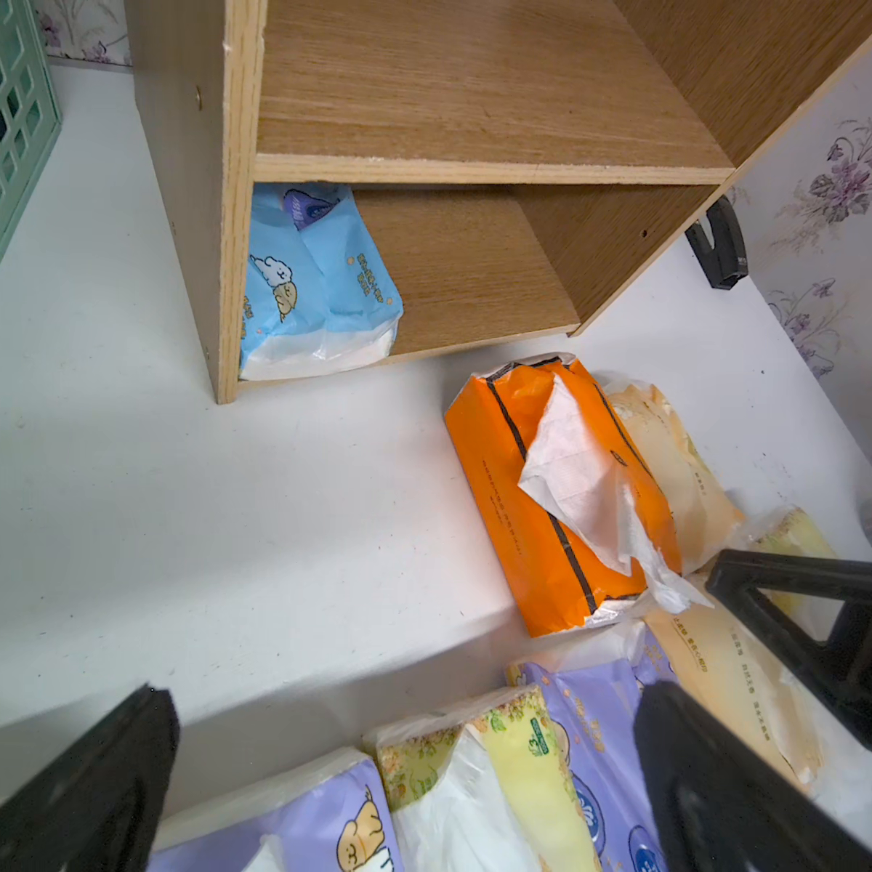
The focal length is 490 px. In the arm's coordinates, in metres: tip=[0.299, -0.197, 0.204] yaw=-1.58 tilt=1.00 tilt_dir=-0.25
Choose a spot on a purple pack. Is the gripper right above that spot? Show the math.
Purple pack: at (309, 822)
Spot straight below the gripper: (281, 708)
Offset right in the picture ≈ 0.007 m
Offset up in the picture ≈ -0.038 m
Picture right, in the arm's axes = (cos(yaw), sin(yaw)) = (cos(-1.58), sin(-1.58)) = (-0.009, -1.000)
Picture up, in the arm's axes = (-sin(yaw), cos(yaw)) = (1.000, -0.009)
Move = offset right × picture right + offset up × picture up = 0.007 × (-0.009, -1.000) + (-0.038) × (1.000, -0.009) = (-0.038, -0.007) m
Goal = tip + move = (0.299, -0.197) + (-0.038, -0.007) = (0.261, -0.204) m
Length of the move = √((-0.038)² + (-0.007)²) = 0.039 m
Lined up (within 0.02 m)? 0.039 ≥ 0.02, so no
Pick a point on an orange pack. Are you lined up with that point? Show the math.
Orange pack: at (560, 579)
Spot straight below the gripper: (281, 708)
Offset right in the picture ≈ 0.150 m
Offset up in the picture ≈ 0.062 m
Picture right, in the arm's axes = (cos(yaw), sin(yaw)) = (cos(-1.58), sin(-1.58)) = (-0.009, -1.000)
Picture up, in the arm's axes = (-sin(yaw), cos(yaw)) = (1.000, -0.009)
Move = offset right × picture right + offset up × picture up = 0.150 × (-0.009, -1.000) + 0.062 × (1.000, -0.009) = (0.061, -0.151) m
Goal = tip + move = (0.299, -0.197) + (0.061, -0.151) = (0.360, -0.348) m
Length of the move = √(0.061² + (-0.151)²) = 0.163 m
Lined up (within 0.02 m)? 0.163 ≥ 0.02, so no
